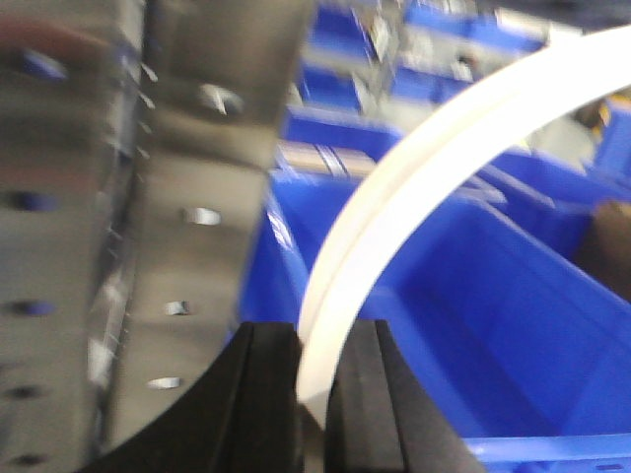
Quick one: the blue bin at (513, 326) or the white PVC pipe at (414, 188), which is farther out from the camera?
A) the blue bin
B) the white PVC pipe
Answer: A
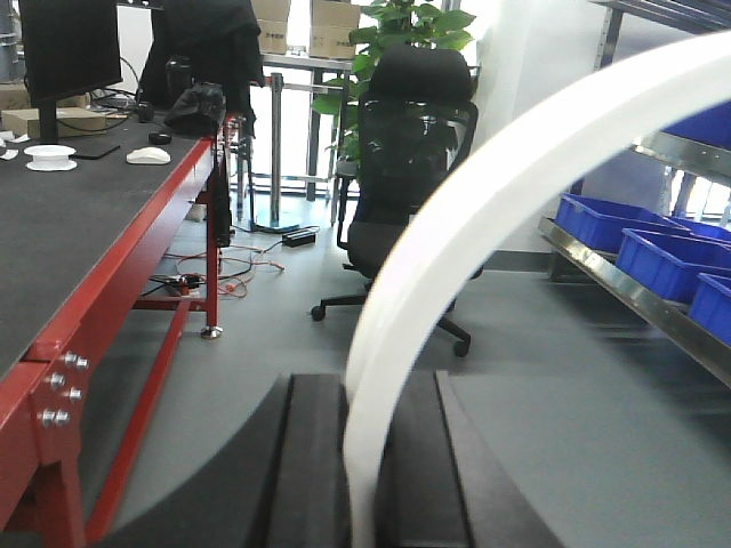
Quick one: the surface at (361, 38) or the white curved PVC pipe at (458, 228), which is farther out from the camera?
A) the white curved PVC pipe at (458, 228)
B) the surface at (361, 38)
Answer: B
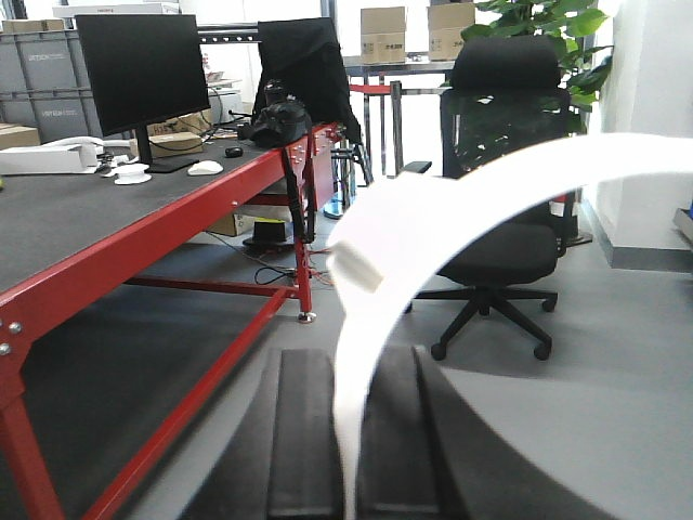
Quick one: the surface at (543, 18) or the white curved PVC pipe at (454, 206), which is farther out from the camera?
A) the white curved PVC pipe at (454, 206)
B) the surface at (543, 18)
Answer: B
